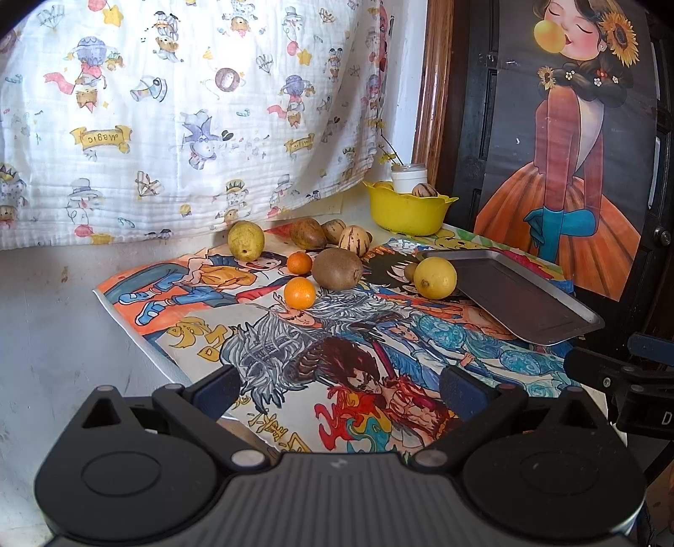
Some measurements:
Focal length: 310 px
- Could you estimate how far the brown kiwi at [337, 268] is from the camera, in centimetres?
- 36.1 cm from the camera.
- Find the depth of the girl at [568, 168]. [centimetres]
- Close to 73.0 cm.
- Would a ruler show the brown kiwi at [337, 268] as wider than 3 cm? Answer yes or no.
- Yes.
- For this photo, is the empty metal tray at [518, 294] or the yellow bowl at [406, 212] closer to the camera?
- The empty metal tray, I think.
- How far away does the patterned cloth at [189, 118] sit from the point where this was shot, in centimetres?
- Around 29.7 cm.
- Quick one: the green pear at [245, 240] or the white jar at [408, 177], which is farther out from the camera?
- Farther: the white jar
